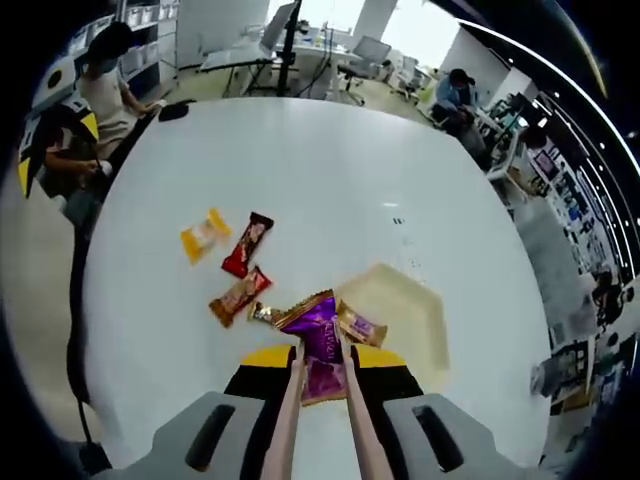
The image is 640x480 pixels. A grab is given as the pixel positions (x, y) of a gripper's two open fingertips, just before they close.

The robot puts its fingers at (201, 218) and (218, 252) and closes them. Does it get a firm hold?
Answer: Yes

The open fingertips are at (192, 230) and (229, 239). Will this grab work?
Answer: No

